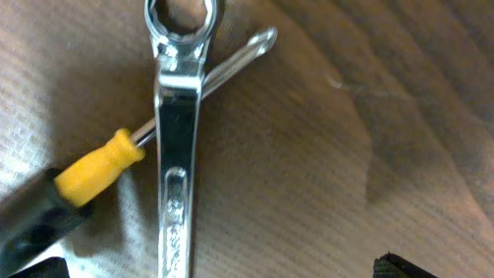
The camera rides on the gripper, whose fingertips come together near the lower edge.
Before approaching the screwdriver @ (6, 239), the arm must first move 6.4 cm left and 0.8 cm up.
